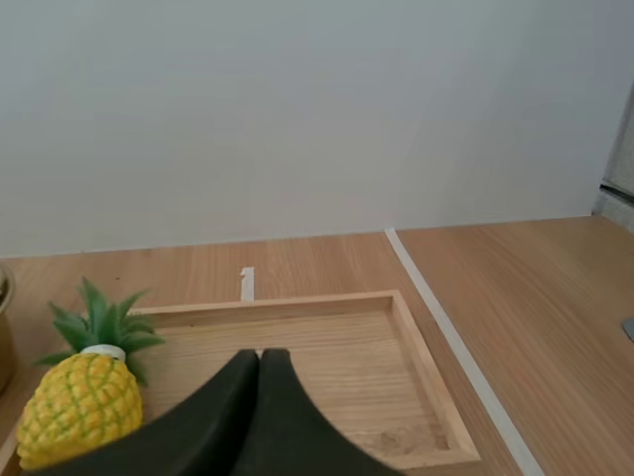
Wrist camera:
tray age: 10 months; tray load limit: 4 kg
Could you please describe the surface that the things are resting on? They are on a brown wood-grain surface with pale strips across it.
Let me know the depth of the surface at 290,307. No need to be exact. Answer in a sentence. From where the picture was taken, the surface at 290,307 is about 35 cm away.
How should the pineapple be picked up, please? Gently, around its body, please.
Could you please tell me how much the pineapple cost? I'm sorry, but I can't tell its price from the photo.
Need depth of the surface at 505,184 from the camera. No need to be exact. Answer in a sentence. The distance between the lens and the surface at 505,184 is 50 cm.
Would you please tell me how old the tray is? It is 10 months old.
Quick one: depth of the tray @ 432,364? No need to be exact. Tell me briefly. The camera depth at the tray @ 432,364 is 29 cm.
